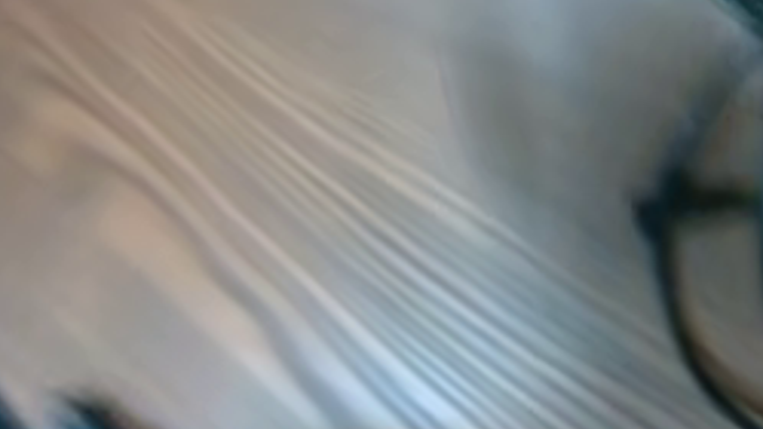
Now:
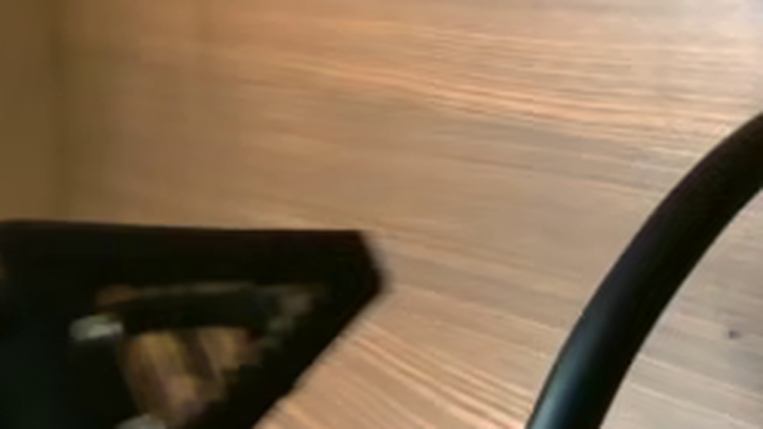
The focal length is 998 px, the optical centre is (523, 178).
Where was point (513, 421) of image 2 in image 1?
[378, 148]
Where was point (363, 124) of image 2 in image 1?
out of view
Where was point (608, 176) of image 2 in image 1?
out of view
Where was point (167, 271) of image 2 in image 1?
moved
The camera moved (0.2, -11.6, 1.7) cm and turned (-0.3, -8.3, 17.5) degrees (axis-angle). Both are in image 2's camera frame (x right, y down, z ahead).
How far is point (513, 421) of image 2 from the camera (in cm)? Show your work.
In image 1: (378, 148)
Lens distortion: small
Without the rotation = (378, 148) rotated by (0.3, 8.3, -17.5) degrees = (518, 166)
Shift in y = 166 − 421 = -255 px
Pixels from centre = 166 − 178 = -12 px
Depth = (focal length × move down − pixels from centre × move ahead) / shift = (998 × (-11.6) − (-12) × 1.7) / (-255) = (-11576.8 − (-20.4)) / (-255) = -11556.4 / (-255) = 45.3 cm
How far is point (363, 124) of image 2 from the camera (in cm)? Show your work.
In image 1: out of view, so can't triangulate
Depth by eye ≈ 51.4 cm
